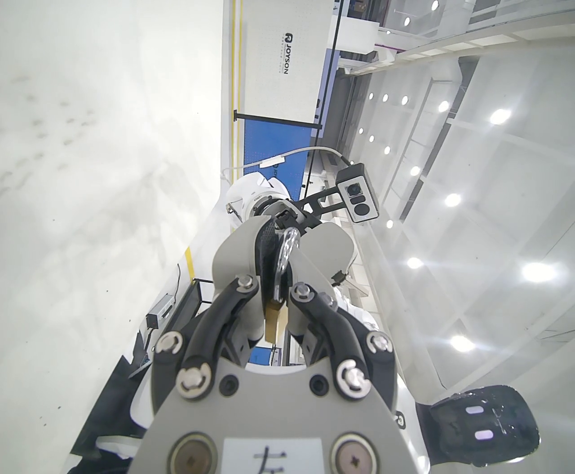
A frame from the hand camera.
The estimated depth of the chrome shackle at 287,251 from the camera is 113 mm.
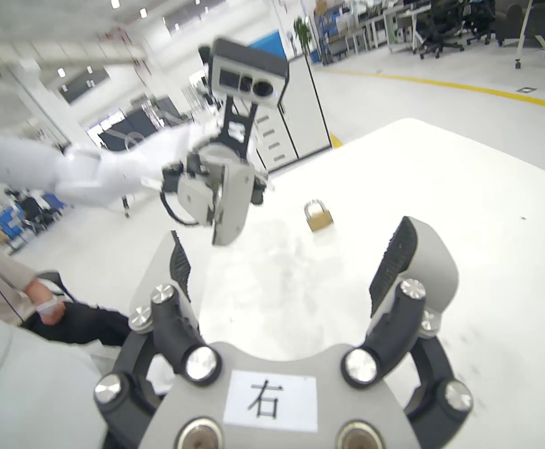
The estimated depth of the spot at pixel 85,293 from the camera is 2176 mm.
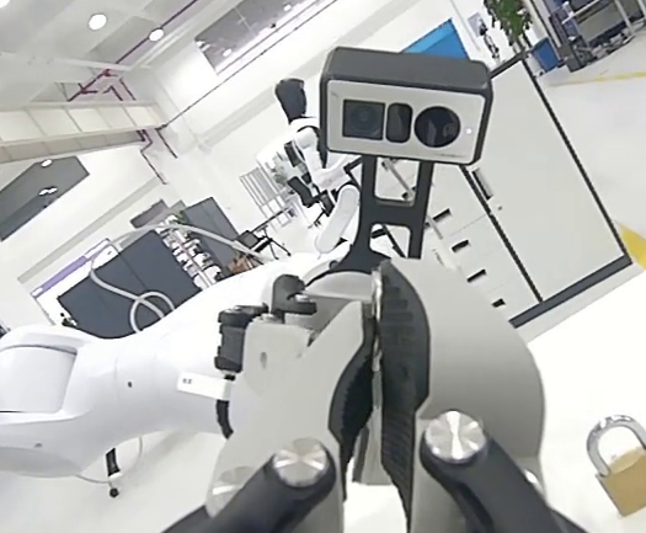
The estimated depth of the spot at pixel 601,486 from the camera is 377 mm.
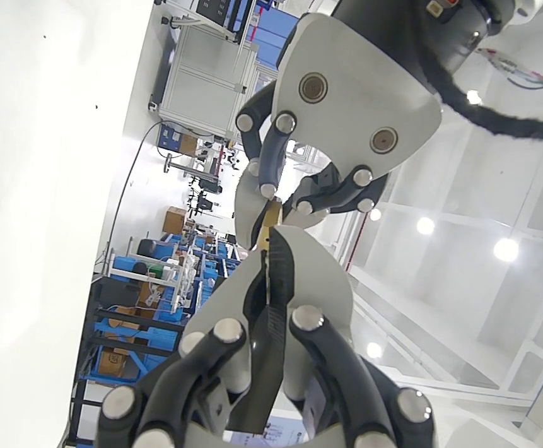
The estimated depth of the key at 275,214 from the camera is 156 mm.
